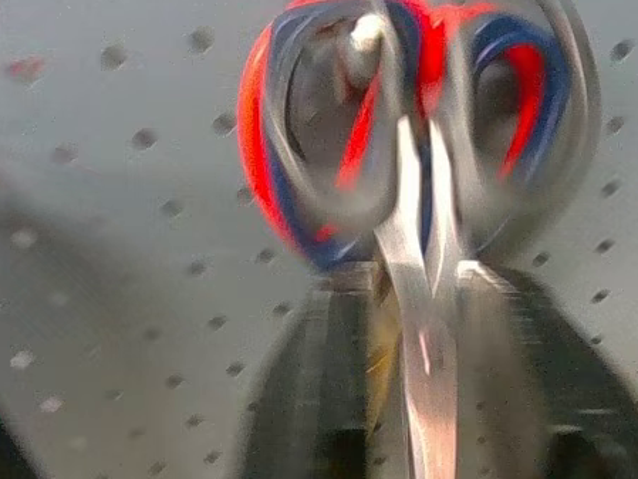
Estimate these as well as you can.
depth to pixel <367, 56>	13.1 cm
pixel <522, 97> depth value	16.4 cm
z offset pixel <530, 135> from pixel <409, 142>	3.8 cm
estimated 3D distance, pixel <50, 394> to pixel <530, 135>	20.0 cm
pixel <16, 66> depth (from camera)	15.8 cm
